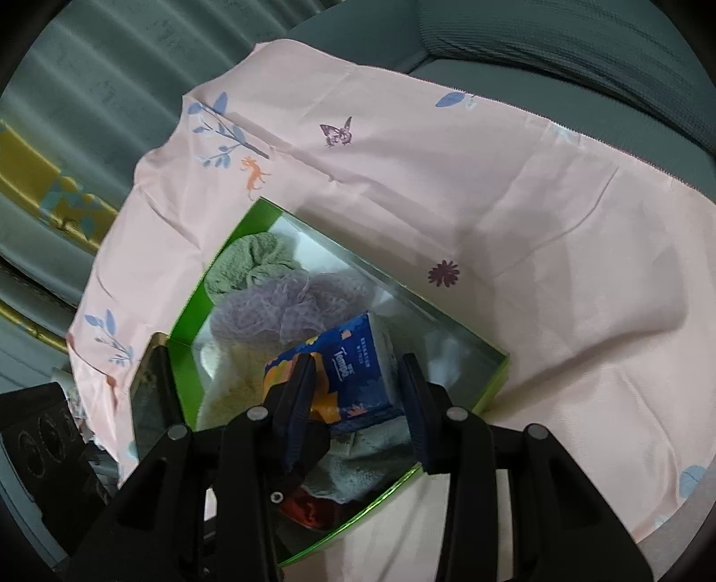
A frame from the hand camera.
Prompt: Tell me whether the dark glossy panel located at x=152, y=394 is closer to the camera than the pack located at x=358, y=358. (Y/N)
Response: N

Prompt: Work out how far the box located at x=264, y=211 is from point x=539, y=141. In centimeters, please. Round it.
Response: 31 cm

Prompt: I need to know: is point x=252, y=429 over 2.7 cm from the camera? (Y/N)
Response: Y

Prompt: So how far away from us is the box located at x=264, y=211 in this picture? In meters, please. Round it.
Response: 0.27 m

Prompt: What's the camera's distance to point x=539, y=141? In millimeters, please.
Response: 221 mm

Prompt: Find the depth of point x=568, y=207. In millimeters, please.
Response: 182 mm

